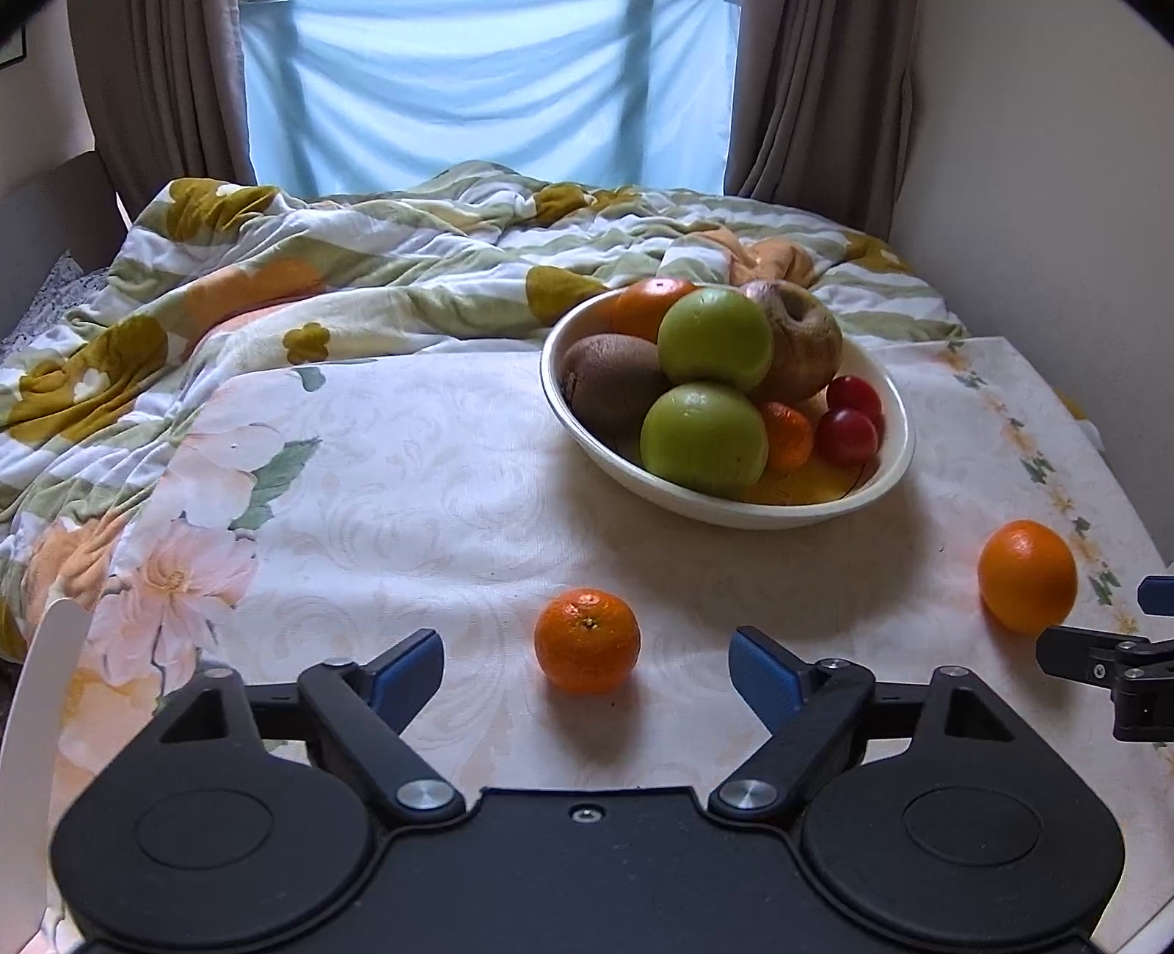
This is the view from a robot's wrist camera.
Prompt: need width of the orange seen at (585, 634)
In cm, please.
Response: about 3.5 centimetres

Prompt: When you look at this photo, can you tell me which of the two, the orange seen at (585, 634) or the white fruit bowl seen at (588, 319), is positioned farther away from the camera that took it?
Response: the white fruit bowl

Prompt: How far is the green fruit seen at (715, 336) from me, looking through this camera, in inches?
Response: about 8.5 inches

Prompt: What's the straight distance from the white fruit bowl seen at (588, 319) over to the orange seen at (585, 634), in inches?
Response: about 7.7 inches

